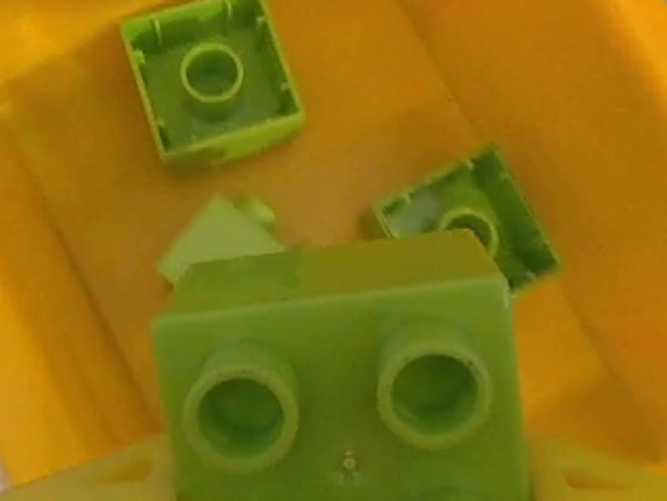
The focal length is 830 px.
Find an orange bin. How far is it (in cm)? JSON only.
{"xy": [655, 154], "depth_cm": 14.0}
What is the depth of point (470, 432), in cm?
7.2
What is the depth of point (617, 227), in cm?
16.4
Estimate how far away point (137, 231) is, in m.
0.19
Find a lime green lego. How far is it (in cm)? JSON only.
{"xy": [349, 432], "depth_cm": 7.4}
